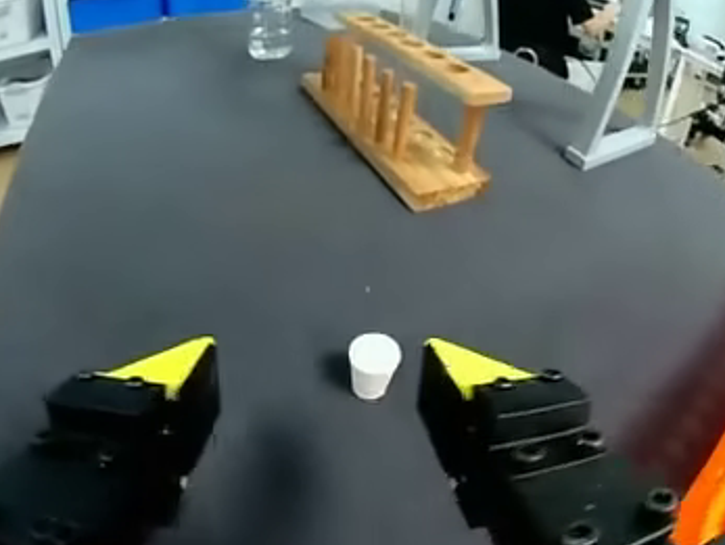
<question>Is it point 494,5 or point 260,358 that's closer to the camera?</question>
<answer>point 260,358</answer>
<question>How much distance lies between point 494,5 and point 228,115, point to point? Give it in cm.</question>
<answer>approx. 42.0 cm</answer>
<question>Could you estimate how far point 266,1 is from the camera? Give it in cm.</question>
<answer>approx. 45.7 cm</answer>
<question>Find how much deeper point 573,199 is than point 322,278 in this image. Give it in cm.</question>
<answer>approx. 7.9 cm</answer>
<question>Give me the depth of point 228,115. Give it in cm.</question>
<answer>approx. 38.3 cm</answer>
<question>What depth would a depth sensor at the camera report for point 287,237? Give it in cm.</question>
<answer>approx. 26.9 cm</answer>
